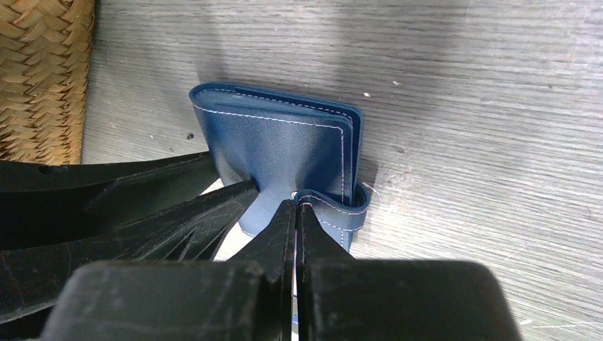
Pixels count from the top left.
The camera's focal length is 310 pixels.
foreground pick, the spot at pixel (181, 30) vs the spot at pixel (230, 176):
the spot at pixel (181, 30)
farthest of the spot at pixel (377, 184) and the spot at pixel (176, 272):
the spot at pixel (377, 184)
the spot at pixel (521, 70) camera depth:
9 cm
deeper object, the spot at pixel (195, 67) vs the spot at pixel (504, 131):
the spot at pixel (195, 67)
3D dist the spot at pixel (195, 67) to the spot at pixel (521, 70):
13 cm
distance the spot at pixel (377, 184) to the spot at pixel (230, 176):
8 cm
